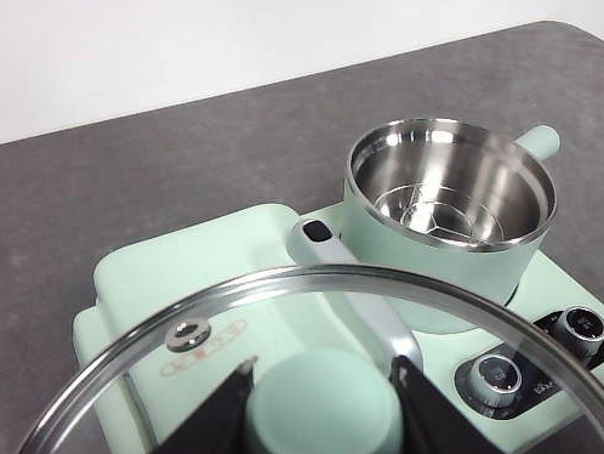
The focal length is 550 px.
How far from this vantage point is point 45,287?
503mm

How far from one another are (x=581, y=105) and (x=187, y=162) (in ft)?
1.836

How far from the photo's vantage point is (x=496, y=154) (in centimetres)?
46.7

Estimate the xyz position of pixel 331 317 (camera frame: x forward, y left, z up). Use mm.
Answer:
(348, -19, -58)

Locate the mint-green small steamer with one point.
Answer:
[446, 216]

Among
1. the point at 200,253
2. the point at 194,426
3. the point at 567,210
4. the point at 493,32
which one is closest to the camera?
the point at 194,426

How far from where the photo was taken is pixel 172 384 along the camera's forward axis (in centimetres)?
33.0

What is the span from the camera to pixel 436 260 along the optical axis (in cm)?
37.4

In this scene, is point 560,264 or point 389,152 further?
point 560,264

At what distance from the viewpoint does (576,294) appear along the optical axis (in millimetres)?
445

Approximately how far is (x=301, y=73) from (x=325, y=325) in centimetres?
54.5

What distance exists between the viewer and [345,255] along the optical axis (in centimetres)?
37.4

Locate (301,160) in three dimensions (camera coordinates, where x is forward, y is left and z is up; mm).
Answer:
(658, 1, 79)

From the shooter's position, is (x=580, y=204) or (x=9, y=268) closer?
(x=9, y=268)

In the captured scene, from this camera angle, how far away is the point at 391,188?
47.8 cm

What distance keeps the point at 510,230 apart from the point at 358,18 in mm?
465

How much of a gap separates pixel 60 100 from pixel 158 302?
0.386 m

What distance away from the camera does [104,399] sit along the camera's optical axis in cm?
34.9

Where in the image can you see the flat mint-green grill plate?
(169, 293)

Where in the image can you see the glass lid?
(108, 441)
